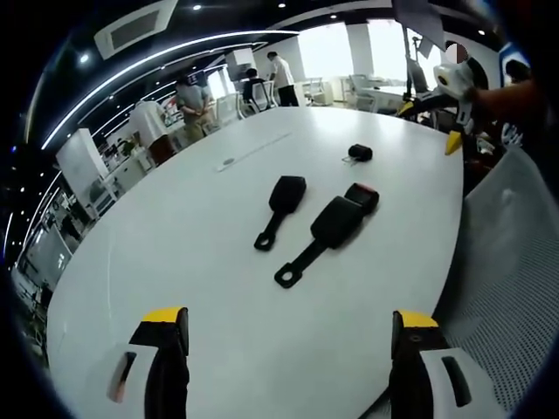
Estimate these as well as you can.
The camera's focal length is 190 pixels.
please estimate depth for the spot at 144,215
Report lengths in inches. 18.2 in
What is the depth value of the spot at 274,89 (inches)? 105.1 in
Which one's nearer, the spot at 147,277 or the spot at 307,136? the spot at 147,277
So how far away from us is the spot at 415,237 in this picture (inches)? 9.2 in
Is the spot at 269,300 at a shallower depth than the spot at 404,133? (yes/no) yes
